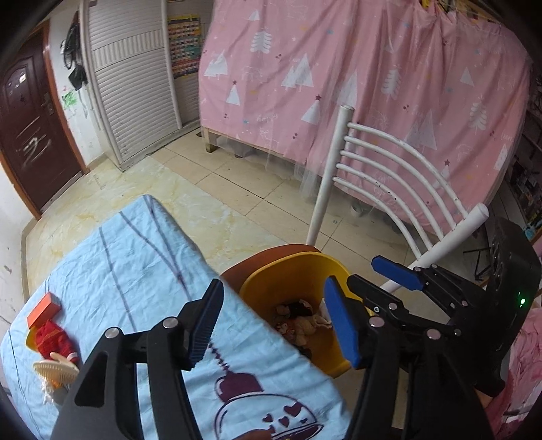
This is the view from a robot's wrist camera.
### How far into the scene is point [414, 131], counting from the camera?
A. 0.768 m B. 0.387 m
A

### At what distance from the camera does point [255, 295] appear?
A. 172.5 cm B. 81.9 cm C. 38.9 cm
C

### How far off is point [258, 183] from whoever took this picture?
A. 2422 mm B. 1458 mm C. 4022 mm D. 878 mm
B

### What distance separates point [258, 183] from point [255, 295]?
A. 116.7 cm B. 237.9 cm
A

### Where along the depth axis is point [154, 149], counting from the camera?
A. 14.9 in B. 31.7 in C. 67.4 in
C

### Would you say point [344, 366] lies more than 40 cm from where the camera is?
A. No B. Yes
A

